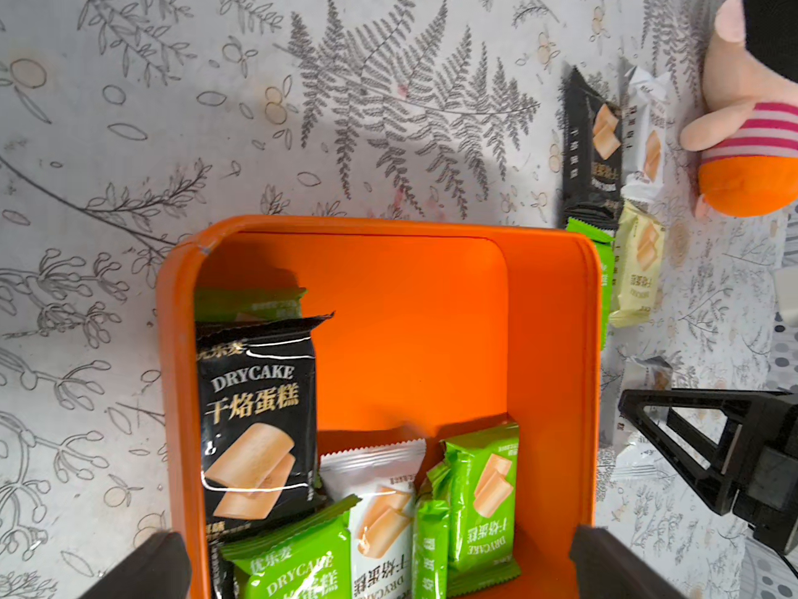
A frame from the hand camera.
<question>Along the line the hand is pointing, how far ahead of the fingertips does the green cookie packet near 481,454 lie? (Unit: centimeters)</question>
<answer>roughly 10.6 cm</answer>
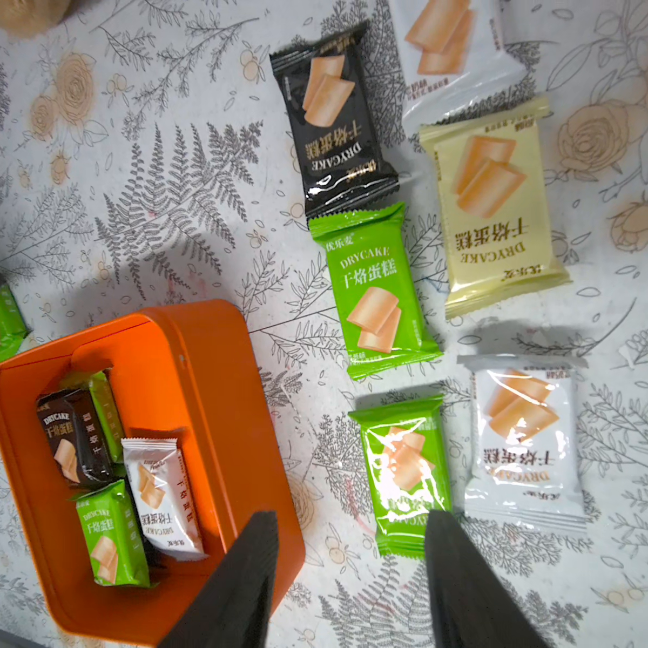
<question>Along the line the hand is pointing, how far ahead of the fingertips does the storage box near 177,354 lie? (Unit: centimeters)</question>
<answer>roughly 9.4 cm</answer>
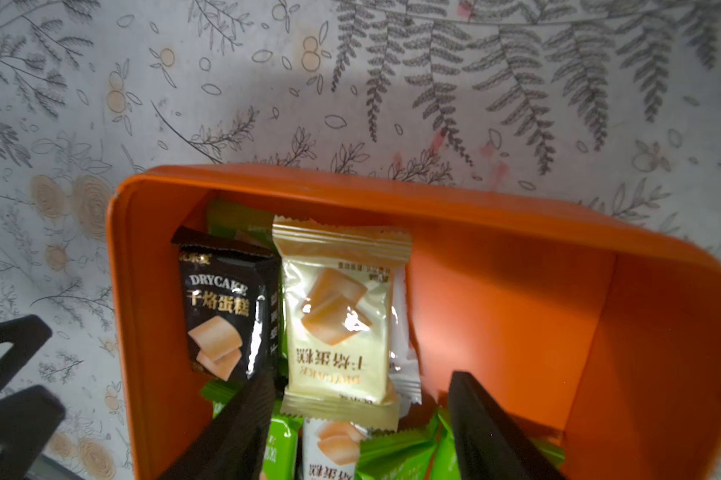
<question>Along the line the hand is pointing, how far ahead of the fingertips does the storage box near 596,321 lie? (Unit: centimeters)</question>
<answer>roughly 2.8 cm</answer>
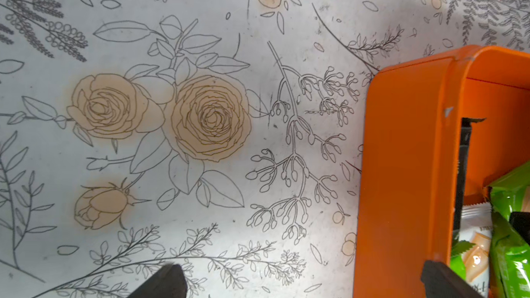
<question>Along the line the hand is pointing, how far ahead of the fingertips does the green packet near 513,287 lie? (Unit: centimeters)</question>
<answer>roughly 5.0 cm</answer>
